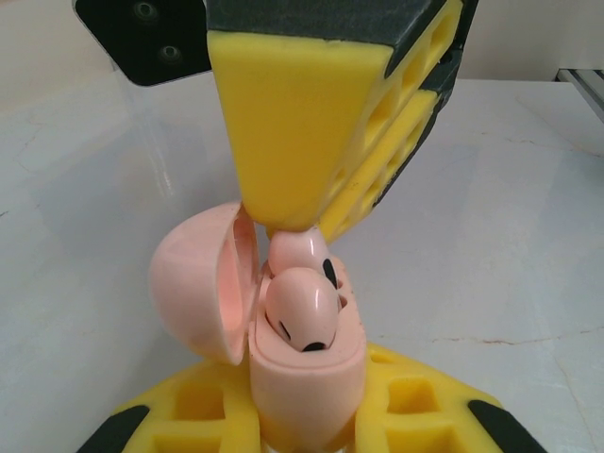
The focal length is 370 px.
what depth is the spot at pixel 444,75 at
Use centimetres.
11.1
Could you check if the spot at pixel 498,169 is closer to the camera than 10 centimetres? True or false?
False.
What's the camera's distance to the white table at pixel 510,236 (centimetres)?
23.7
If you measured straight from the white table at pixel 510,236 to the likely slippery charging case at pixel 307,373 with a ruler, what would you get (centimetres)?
22.2
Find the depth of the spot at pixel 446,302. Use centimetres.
19.8
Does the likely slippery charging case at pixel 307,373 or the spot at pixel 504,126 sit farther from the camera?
spot at pixel 504,126
